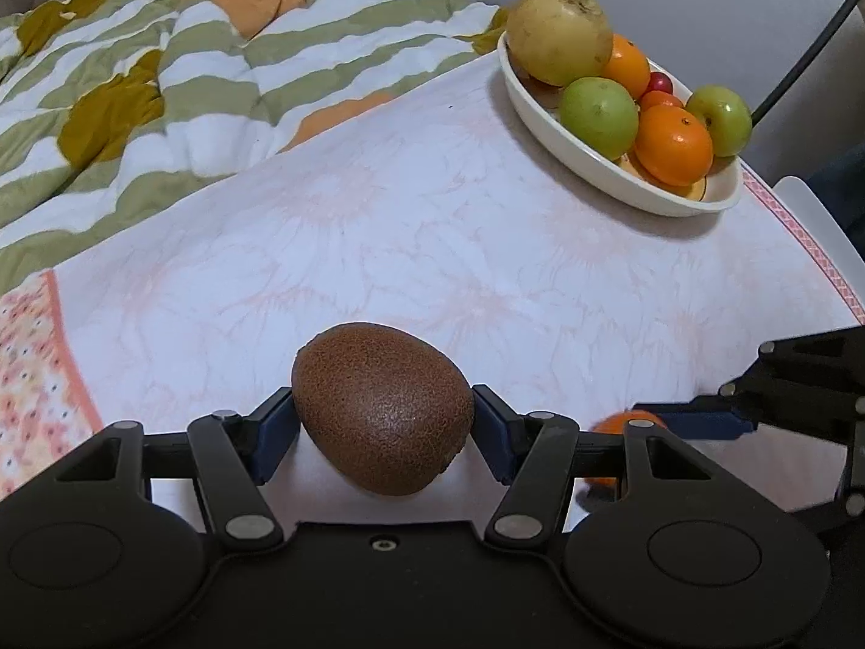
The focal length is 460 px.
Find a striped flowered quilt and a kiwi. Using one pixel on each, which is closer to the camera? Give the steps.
Striped flowered quilt: pixel (54, 125), depth ≈ 44.6 cm
Kiwi: pixel (382, 403), depth ≈ 12.8 cm
Comparison: 12.8 < 44.6
Closer to the camera: kiwi
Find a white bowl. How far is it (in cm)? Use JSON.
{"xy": [609, 177], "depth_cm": 21.7}
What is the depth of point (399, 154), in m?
0.24
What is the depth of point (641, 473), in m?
0.07
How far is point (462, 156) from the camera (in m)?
0.24
